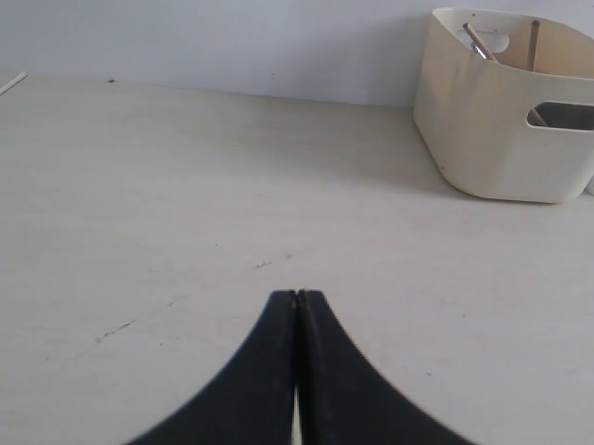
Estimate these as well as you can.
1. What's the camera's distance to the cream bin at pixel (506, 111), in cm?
about 43 cm
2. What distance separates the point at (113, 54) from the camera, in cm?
about 64 cm
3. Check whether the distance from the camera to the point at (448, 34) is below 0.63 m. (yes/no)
yes
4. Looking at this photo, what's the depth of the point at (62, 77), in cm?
about 66 cm
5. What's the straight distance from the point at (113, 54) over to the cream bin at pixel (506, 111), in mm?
about 511 mm
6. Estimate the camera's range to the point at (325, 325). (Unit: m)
about 0.10 m
